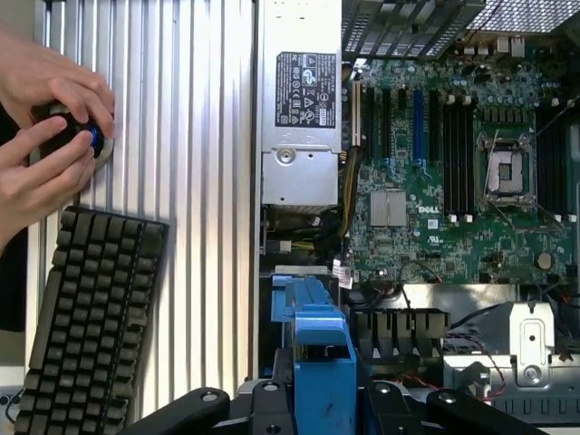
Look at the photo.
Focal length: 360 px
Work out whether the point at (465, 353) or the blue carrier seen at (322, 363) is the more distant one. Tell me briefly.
the point at (465, 353)
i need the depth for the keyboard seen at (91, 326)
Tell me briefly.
I'd say 0.407 meters.
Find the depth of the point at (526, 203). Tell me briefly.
0.439 meters.
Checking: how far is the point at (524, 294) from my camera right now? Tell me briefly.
It's roughly 0.456 meters from the lens.
